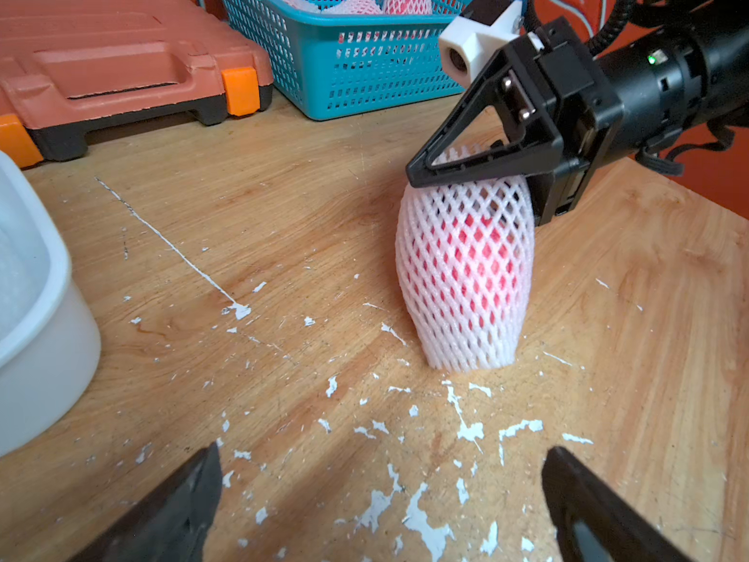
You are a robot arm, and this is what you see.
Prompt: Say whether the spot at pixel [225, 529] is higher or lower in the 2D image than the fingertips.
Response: lower

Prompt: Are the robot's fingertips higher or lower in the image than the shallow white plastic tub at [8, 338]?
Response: lower

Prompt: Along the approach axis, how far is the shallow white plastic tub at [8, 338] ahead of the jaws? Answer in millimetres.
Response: approximately 28 mm

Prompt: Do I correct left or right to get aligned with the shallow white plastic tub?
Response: left

